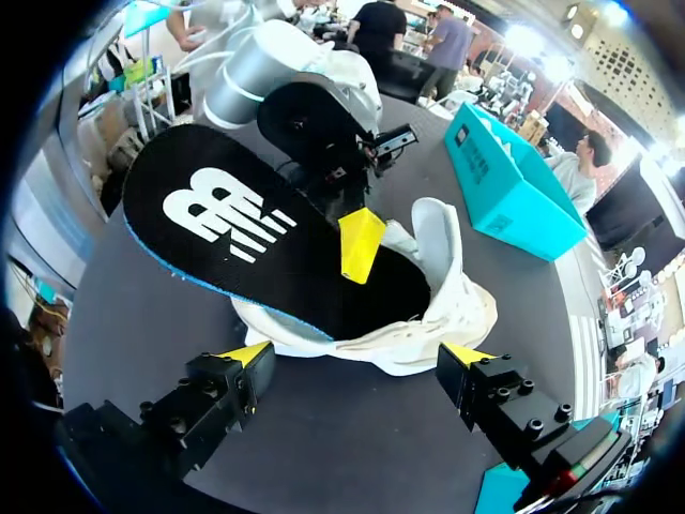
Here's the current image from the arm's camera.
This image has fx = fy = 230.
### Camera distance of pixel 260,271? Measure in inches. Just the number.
3.4

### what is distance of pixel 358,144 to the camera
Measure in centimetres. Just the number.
15.2

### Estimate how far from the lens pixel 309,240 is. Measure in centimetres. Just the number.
11.7

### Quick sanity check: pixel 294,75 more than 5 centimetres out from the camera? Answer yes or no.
yes

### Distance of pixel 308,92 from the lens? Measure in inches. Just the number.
4.7

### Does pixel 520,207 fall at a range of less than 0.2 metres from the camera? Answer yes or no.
no

